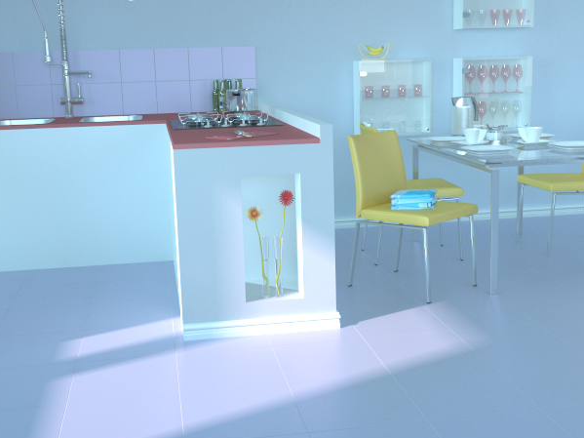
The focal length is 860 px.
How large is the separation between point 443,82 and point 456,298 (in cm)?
199

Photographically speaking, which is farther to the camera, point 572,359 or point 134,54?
point 134,54

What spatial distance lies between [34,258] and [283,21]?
1967mm

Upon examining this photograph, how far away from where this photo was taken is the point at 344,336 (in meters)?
3.31

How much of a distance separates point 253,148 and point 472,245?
4.09ft

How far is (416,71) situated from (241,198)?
7.35 ft

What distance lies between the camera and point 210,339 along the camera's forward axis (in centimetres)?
331

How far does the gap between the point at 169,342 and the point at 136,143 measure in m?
1.53

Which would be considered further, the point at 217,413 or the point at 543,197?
the point at 543,197

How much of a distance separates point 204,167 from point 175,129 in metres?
0.68

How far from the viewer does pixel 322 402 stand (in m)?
2.68

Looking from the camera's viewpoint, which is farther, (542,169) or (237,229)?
(542,169)

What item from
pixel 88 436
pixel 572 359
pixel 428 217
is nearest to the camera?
pixel 88 436

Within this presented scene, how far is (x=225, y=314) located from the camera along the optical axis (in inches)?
131

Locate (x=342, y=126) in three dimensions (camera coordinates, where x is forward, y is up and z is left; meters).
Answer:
(5.28, 0.56, -0.31)

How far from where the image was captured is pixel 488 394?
2.69 m

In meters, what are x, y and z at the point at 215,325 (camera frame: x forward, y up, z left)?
(3.32, -0.41, 0.29)

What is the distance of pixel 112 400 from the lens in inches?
108

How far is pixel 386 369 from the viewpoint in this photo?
9.67ft

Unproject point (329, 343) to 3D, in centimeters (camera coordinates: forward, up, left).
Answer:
(322, -47, -14)

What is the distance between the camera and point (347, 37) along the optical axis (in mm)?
5193

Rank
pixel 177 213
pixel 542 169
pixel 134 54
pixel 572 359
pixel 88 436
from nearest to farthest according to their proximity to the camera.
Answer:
1. pixel 88 436
2. pixel 572 359
3. pixel 177 213
4. pixel 134 54
5. pixel 542 169

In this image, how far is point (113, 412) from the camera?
265 centimetres
